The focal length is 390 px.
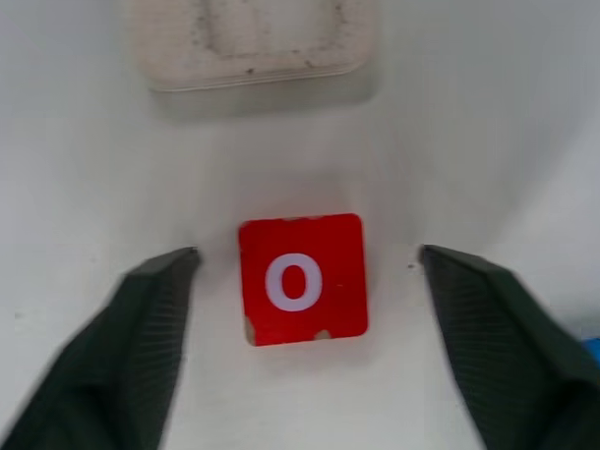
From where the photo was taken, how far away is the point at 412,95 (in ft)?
0.363

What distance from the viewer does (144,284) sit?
72mm

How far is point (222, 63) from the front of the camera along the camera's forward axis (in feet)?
0.307

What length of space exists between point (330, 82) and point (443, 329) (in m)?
0.070

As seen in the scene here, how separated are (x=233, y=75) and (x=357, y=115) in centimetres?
3.6

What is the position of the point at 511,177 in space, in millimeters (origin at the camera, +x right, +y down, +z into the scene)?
(62, -14, 115)

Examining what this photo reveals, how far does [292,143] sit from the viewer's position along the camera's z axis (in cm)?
10.8

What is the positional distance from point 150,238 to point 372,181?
0.210 ft

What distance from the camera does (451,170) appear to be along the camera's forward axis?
11.3 centimetres

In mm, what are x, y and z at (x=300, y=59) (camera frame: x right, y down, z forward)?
(0, -41, 97)

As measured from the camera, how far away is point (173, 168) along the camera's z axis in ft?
0.347

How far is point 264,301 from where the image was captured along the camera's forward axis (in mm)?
96

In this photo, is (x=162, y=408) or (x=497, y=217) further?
(x=497, y=217)

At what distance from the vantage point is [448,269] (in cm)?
8.7

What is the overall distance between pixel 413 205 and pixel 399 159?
14mm

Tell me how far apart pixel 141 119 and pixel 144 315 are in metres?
0.060

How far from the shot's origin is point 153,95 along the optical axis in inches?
4.01

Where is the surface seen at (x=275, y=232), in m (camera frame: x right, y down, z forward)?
(-0.006, 0.002, 0.097)

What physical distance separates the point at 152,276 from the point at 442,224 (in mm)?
80

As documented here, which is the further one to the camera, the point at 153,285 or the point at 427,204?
the point at 427,204

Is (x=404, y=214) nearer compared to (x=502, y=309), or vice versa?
(x=502, y=309)
